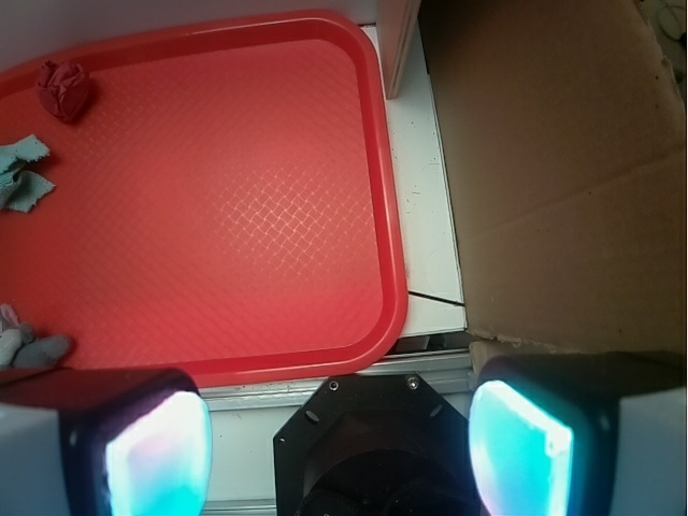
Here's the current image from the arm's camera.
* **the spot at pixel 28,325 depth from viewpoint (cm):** 27.6
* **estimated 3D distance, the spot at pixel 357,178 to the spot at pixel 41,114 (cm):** 30.0
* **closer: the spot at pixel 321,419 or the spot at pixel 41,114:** spot at pixel 321,419
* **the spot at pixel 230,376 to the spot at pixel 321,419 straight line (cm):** 7.8
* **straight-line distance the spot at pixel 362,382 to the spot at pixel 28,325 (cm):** 27.9
